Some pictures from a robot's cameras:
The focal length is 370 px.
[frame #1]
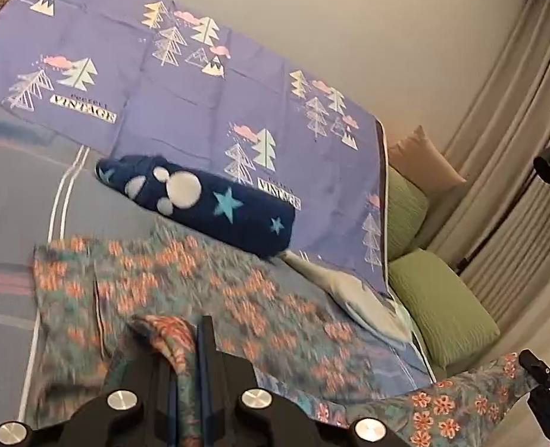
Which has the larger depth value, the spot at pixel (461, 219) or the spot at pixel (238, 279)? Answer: The spot at pixel (461, 219).
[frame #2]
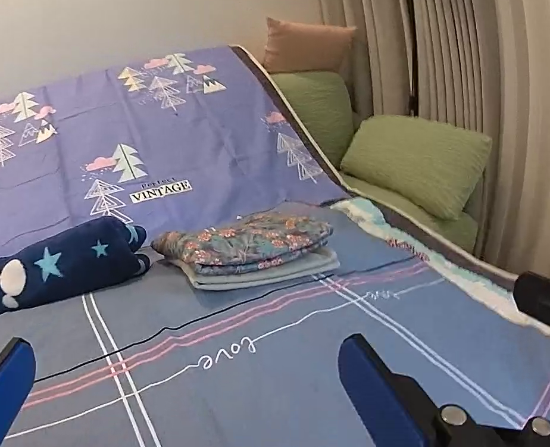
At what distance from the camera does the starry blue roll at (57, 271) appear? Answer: 507 mm.
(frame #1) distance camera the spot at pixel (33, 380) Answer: 199 mm.
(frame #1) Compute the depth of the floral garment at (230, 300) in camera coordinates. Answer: 439 mm.
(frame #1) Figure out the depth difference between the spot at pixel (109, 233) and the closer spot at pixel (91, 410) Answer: 337 mm.
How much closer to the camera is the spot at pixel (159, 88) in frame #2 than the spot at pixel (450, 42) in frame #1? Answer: 376 mm.
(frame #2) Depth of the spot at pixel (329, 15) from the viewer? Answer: 1529 mm.
